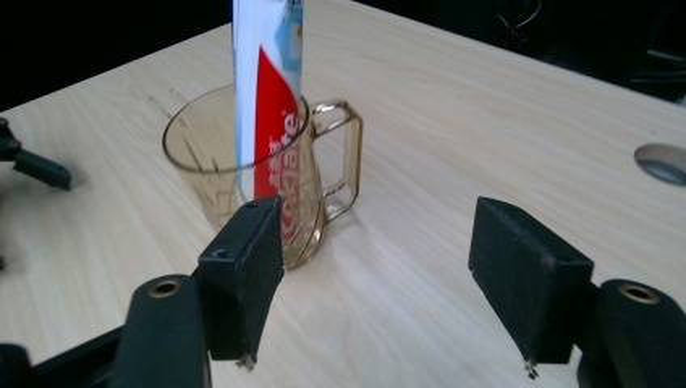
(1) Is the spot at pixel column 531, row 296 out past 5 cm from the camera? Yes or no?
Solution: Yes
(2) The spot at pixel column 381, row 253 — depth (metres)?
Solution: 0.239
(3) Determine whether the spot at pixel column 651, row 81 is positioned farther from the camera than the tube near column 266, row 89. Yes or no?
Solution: Yes
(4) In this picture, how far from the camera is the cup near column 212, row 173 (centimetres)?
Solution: 15.7
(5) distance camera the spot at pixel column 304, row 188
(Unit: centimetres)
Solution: 19.1
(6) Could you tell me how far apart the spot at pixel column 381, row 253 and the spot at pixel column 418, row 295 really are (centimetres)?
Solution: 3.8
